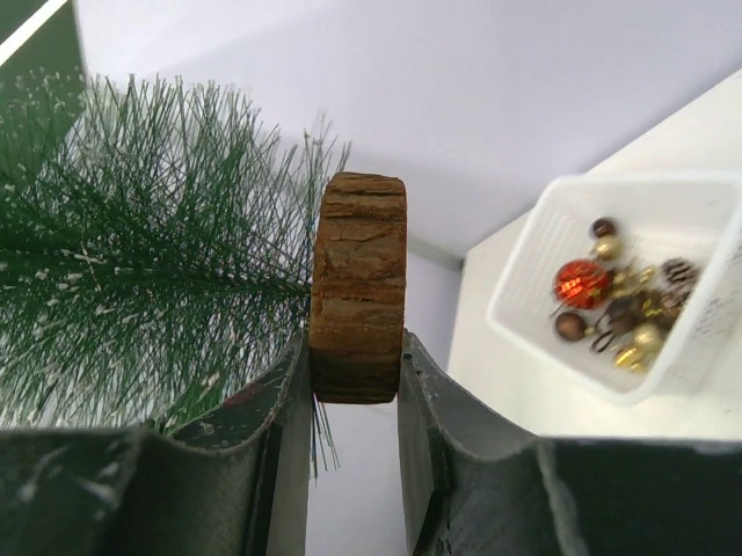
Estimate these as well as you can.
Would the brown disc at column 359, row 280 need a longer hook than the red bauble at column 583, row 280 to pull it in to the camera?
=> No.
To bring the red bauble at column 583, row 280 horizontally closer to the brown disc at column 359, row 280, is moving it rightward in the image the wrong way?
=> Yes.
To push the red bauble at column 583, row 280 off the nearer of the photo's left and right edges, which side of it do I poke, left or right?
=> Left.
